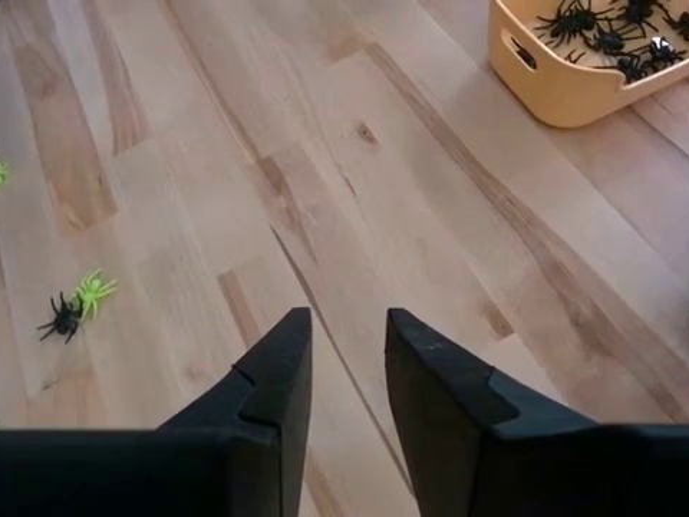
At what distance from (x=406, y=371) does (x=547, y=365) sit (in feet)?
0.587

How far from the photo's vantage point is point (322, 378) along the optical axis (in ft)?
0.816

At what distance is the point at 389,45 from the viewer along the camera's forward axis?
13.27 inches

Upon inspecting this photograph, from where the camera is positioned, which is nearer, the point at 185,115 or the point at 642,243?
the point at 642,243

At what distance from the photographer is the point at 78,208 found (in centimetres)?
31.0

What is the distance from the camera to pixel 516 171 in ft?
0.939

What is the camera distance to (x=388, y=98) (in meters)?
0.318

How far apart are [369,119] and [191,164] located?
0.410ft

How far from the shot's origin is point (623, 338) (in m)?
0.242

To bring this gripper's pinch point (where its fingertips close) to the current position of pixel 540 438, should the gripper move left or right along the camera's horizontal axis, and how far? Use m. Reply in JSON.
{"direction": "right", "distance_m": 0.019}

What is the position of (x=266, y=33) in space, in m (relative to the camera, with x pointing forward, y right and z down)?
(0.357, -0.061, -0.174)

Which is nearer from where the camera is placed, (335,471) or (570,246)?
(335,471)

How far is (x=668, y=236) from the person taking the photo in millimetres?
261

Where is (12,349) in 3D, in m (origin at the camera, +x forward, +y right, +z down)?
(0.273, -0.206, 0.057)

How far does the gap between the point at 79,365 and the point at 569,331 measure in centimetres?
27.3

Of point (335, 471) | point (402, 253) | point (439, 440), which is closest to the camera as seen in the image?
point (439, 440)

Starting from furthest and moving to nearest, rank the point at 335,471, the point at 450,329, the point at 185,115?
the point at 185,115
the point at 450,329
the point at 335,471

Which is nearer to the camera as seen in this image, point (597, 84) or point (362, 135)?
point (597, 84)

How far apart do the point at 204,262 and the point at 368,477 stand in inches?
6.05

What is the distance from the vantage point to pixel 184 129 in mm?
328

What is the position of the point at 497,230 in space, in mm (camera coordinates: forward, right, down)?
(272, 87, -16)

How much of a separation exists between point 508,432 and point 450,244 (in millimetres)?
218

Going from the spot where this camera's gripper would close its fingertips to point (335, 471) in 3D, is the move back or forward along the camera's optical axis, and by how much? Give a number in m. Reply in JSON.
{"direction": "forward", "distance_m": 0.120}

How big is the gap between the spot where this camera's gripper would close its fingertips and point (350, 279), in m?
0.160

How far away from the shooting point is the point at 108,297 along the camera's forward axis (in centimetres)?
28.0

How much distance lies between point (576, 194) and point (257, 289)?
0.631ft

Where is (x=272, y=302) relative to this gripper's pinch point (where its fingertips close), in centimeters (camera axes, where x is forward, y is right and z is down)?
(15.9, -4.5, 0.7)
